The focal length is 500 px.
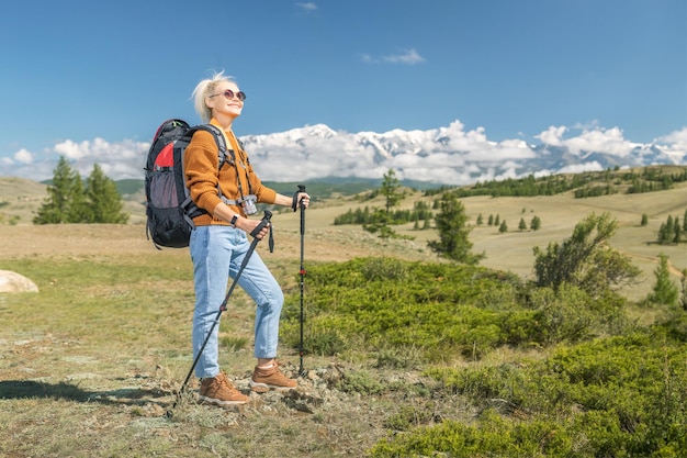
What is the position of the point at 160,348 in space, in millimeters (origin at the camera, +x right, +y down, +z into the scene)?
(-3102, 2030, 8422)

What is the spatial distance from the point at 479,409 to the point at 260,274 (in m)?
2.57

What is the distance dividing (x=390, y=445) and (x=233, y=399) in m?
1.62

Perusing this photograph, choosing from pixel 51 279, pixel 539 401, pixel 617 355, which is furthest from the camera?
pixel 51 279

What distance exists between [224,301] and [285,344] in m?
4.34

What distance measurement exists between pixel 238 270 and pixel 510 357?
4874 mm

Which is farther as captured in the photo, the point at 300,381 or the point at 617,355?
the point at 617,355

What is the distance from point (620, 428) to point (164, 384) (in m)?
4.71

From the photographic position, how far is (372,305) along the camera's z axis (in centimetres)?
1072

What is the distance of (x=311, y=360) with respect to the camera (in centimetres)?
741

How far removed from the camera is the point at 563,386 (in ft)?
17.5

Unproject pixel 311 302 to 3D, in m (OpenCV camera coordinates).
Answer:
(-0.75, 1.71, 11.54)

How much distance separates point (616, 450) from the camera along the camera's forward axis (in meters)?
4.01

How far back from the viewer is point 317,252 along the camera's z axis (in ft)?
88.7

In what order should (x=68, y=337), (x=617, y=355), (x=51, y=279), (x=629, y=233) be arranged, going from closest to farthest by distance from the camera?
(x=617, y=355) < (x=68, y=337) < (x=51, y=279) < (x=629, y=233)

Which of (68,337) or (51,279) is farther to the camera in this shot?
(51,279)

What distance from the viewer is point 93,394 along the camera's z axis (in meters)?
5.42

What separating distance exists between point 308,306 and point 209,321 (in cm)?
651

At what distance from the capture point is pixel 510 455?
12.8 feet

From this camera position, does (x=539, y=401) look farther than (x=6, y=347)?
No

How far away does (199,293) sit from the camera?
15.1 feet

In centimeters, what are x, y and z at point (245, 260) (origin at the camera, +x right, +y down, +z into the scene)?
(-92, 30, 464)

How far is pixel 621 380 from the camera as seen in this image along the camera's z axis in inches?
225
